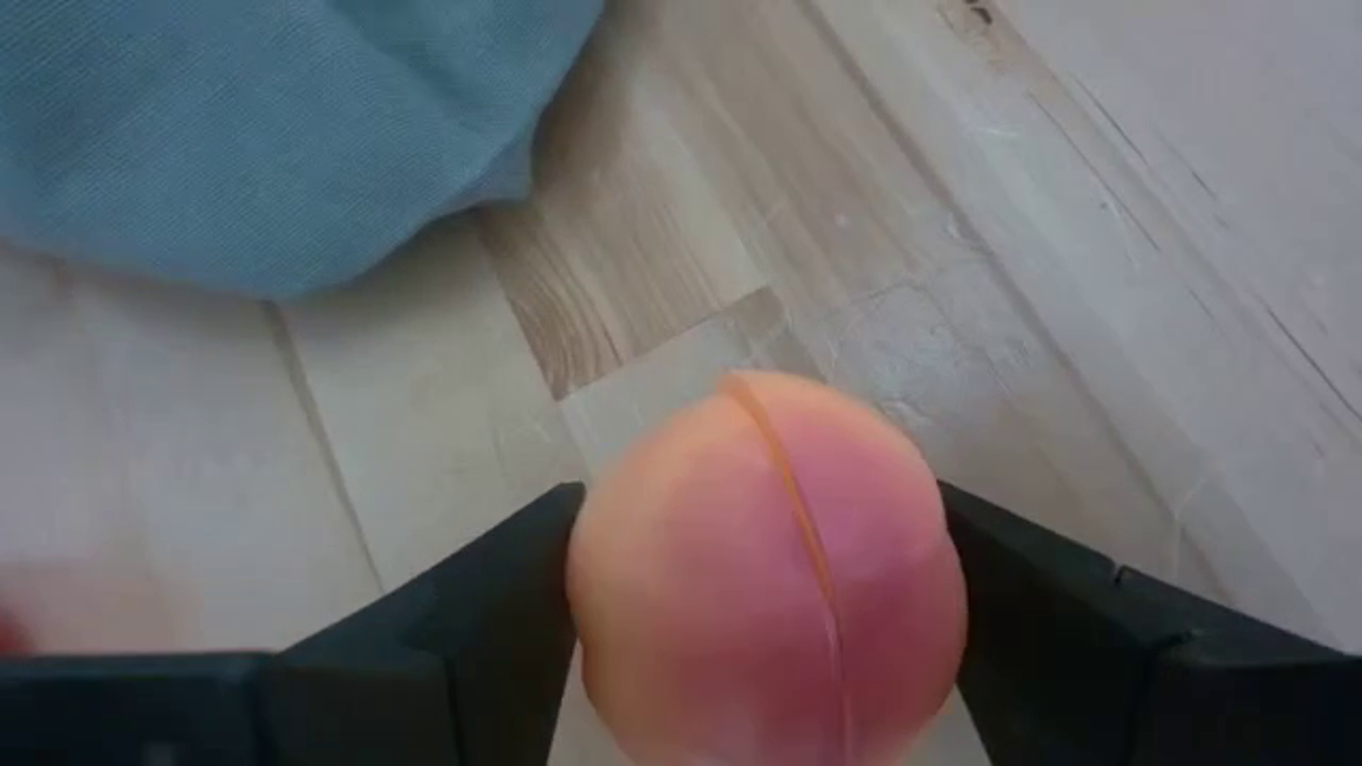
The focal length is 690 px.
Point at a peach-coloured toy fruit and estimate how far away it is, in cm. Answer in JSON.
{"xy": [769, 586], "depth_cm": 7.1}
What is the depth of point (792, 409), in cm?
8.2
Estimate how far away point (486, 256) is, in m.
0.134
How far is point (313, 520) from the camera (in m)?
0.130
